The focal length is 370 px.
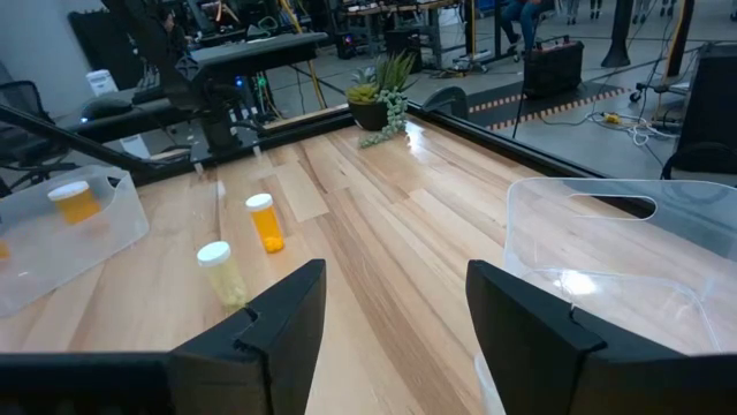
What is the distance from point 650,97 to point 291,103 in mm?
2877

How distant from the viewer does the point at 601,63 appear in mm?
3733

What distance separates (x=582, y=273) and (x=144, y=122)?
3.499ft

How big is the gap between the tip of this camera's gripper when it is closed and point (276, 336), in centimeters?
5.3

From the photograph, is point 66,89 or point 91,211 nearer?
point 91,211

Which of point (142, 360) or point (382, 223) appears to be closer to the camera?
point (142, 360)

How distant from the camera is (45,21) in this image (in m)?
3.812

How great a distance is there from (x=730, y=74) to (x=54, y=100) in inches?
218.64

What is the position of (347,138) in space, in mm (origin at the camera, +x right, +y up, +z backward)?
(-34, 134, -691)

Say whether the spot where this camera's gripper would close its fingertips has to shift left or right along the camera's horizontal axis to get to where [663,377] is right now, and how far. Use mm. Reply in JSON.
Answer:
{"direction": "right", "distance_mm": 26}

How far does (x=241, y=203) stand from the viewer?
0.527m

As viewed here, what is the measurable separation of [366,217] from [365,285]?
12.1 cm

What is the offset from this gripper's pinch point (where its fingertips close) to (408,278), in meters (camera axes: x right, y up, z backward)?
(0.027, -0.042, -0.219)

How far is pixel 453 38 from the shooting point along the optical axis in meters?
4.840

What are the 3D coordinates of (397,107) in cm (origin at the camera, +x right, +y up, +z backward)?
(5.7, 18.2, -65.3)

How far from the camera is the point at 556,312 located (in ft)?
0.231

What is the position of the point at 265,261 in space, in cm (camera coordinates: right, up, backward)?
(-10.6, -5.3, -39.1)

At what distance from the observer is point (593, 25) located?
4738 mm

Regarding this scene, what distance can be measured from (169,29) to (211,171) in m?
0.232

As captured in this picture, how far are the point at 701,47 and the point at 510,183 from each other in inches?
82.00

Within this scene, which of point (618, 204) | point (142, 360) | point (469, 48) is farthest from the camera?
point (469, 48)

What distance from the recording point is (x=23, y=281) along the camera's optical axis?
38.9cm

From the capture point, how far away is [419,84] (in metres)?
4.481

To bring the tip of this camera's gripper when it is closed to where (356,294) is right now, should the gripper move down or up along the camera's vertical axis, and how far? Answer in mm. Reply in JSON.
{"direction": "down", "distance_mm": 54}

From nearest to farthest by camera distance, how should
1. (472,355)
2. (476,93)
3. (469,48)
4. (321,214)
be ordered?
(472,355) → (321,214) → (476,93) → (469,48)

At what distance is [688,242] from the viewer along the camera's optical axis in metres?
0.303

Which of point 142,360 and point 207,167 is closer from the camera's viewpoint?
point 142,360
